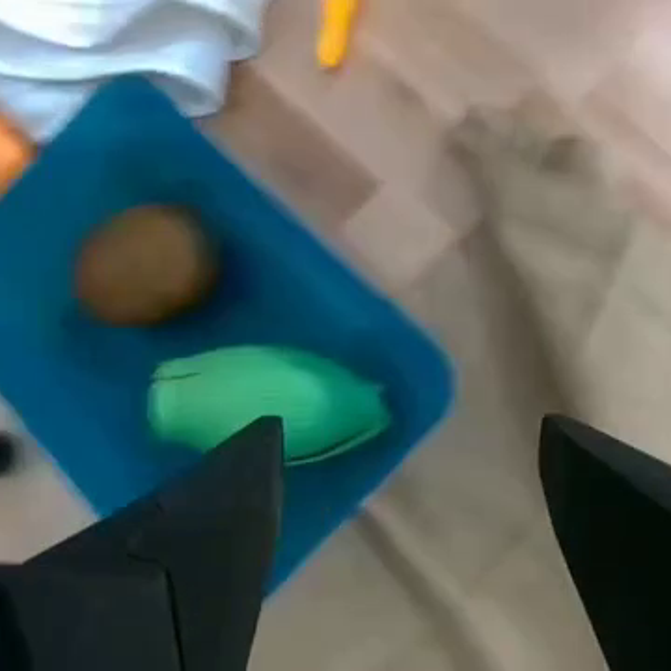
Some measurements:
(1) A vertical line starts at the photo's centre and slides sideways. To reach a side edge without ever crossing the brown round toy fruit at (146,261), which way should it slide, left or right?
Solution: right
(2) If the photo were flipped vertically, which side would the tan cloth at (630,338) be on, left or right?
Solution: right
